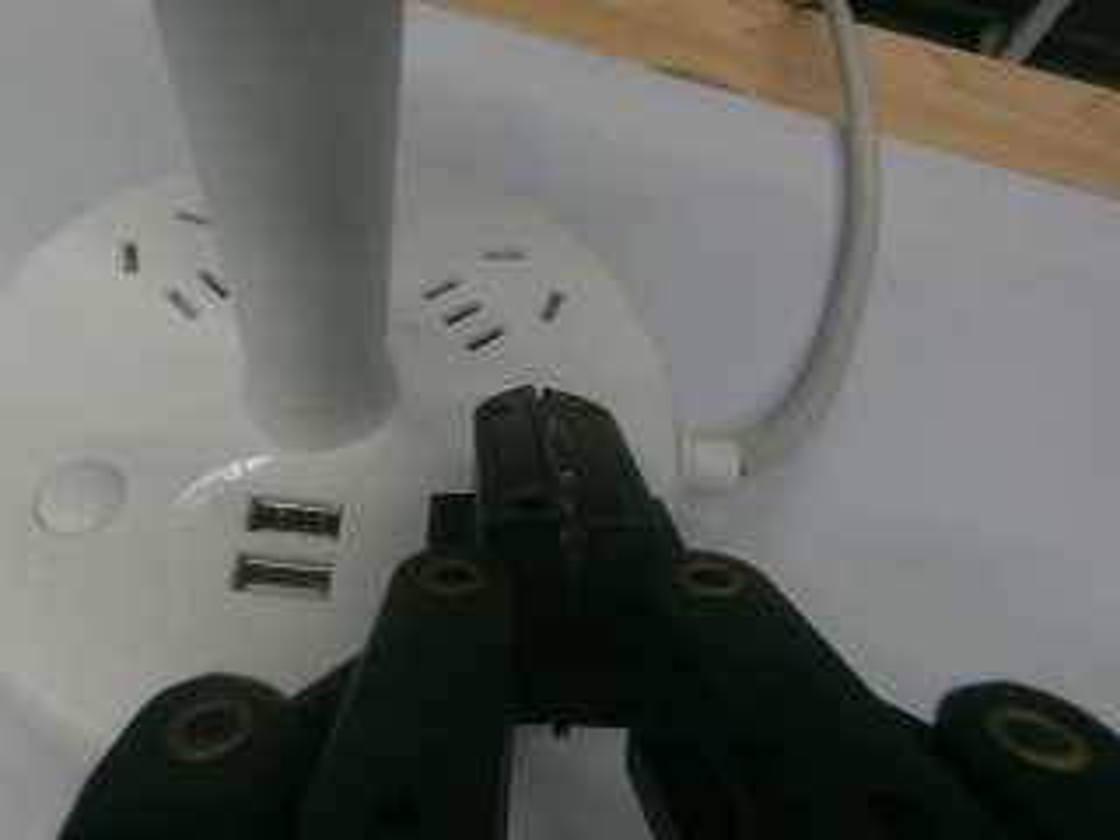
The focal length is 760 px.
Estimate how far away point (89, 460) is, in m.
0.111
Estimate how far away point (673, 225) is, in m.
0.191
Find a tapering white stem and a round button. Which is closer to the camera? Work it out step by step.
Tapering white stem: pixel (292, 194), depth ≈ 7.7 cm
Round button: pixel (78, 495), depth ≈ 10.8 cm
Compare the depths: 7.7 < 10.8
Answer: tapering white stem
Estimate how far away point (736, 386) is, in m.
0.167
